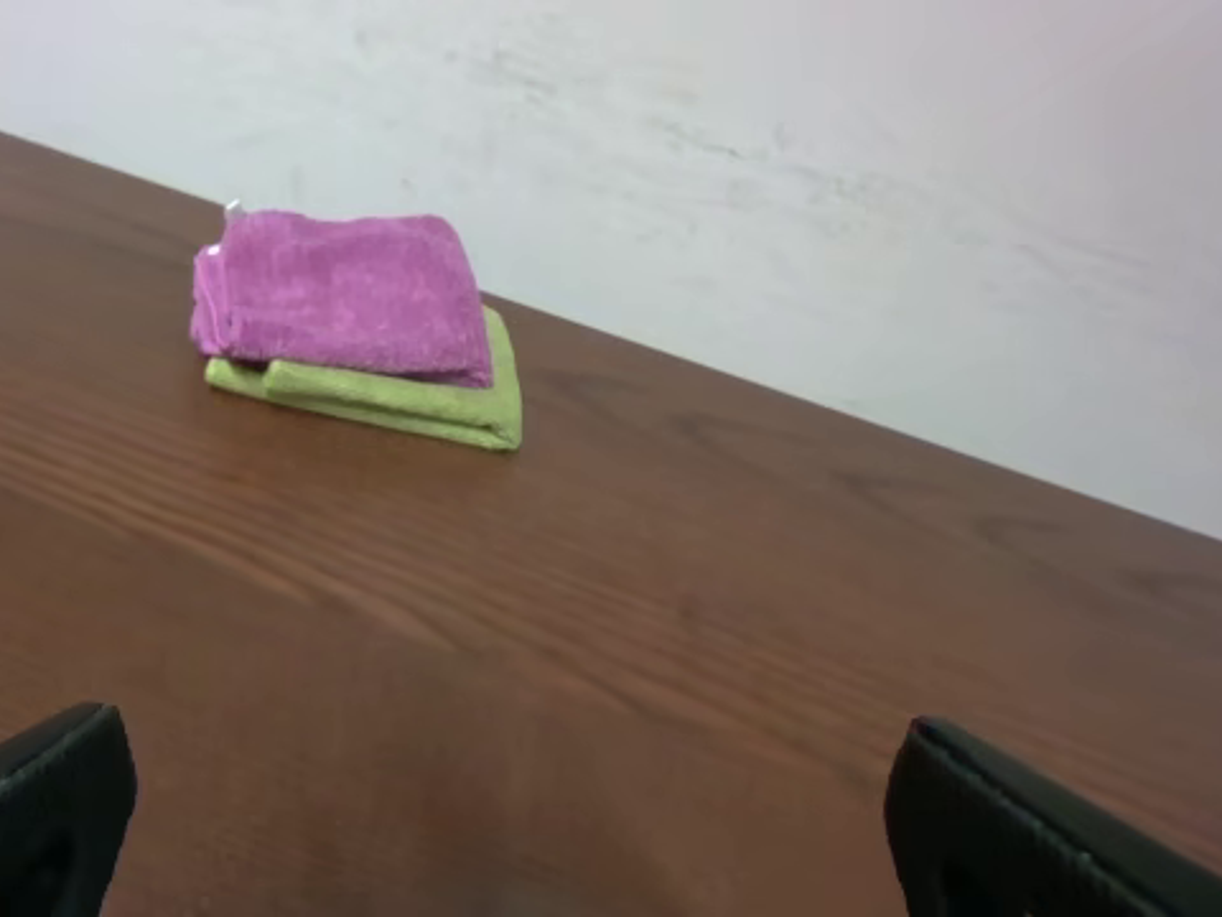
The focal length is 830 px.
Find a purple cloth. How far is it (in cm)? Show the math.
Pixel: (350, 294)
Edges: (193, 287), (478, 303)
Size in the image = √((478 − 193)² + (303 − 287)²) = 285 px
Physical size ≈ 15.6 cm
Depth = focal length × physical size / size in the image = 830 × 15.6 / 285 = 45.4 cm
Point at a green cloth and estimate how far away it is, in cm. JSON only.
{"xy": [467, 416], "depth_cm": 44.0}
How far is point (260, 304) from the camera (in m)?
0.433
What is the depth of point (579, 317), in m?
0.654
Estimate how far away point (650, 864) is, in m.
0.274
